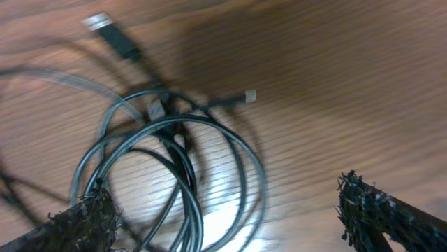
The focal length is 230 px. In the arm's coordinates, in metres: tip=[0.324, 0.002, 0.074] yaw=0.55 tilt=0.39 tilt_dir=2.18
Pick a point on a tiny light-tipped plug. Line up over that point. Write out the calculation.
Tiny light-tipped plug: pixel (247, 97)
Spot straight below the gripper: (223, 165)
Gap right in the image ≈ 0.019 m
Gap up in the image ≈ 0.053 m
Image right, in the arm's axes = (cos(yaw), sin(yaw)) = (cos(0.55), sin(0.55)) = (0.853, 0.523)
Image up, in the arm's axes = (-sin(yaw), cos(yaw)) = (-0.523, 0.853)
Move = gap right × image right + gap up × image up = 0.019 × (0.853, 0.523) + 0.053 × (-0.523, 0.853) = (-0.012, 0.055) m
Goal = tip + move = (0.324, 0.002) + (-0.012, 0.055) = (0.312, 0.057) m
Length of the move = √((-0.012)² + 0.055²) = 0.056 m
Lined up already (within 0.02 m)? 0.056 ≥ 0.02, so no
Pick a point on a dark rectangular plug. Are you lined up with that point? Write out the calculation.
Dark rectangular plug: pixel (116, 39)
Spot straight below the gripper: (223, 165)
Gap right in the image ≈ -0.083 m
Gap up in the image ≈ 0.096 m
Image right, in the arm's axes = (cos(yaw), sin(yaw)) = (cos(0.55), sin(0.55)) = (0.853, 0.523)
Image up, in the arm's axes = (-sin(yaw), cos(yaw)) = (-0.523, 0.853)
Move = gap right × image right + gap up × image up = -0.083 × (0.853, 0.523) + 0.096 × (-0.523, 0.853) = (-0.121, 0.038) m
Goal = tip + move = (0.324, 0.002) + (-0.121, 0.038) = (0.203, 0.040) m
Length of the move = √((-0.121)² + 0.038²) = 0.127 m
Lined up (within 0.02 m)? 0.127 ≥ 0.02, so no
